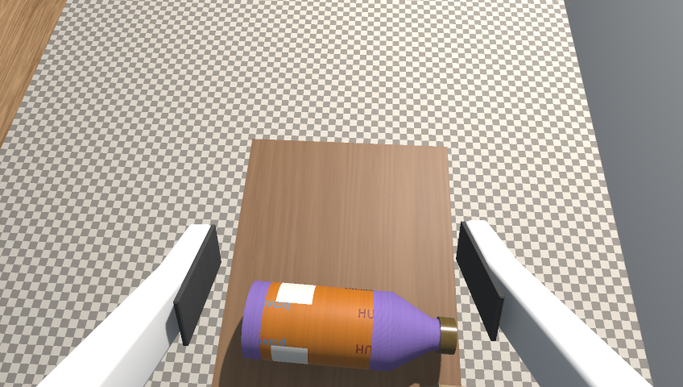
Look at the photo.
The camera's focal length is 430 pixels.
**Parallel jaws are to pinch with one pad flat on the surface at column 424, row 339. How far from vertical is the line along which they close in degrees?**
Approx. 38°

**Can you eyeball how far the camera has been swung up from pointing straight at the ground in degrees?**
Approx. 25°

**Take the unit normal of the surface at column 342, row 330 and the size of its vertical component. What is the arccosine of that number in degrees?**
Approx. 13°

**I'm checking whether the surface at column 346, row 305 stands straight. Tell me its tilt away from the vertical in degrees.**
Approx. 68°

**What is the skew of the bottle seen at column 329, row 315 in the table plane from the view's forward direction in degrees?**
Approx. 84°

